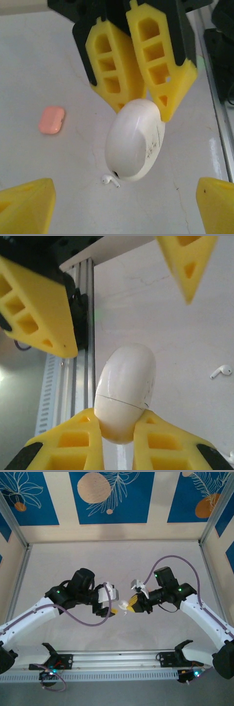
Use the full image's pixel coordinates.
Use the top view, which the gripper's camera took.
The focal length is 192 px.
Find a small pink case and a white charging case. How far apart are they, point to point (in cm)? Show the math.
Small pink case: at (51, 120), depth ≈ 37.3 cm
White charging case: at (134, 141), depth ≈ 9.3 cm
Difference across the image ≈ 14.4 cm
Depth difference = 37.3 − 9.3 = 28.0 cm
Total distance = √(difference across the image² + depth difference²) = √(14.4² + 28.0²) = 31.5 cm
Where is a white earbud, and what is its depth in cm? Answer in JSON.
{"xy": [110, 178], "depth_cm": 32.1}
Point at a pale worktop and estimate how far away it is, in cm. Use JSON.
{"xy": [10, 63], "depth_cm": 49.9}
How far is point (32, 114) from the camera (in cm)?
41.1
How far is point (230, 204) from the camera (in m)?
0.065
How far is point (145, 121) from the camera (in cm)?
9.8
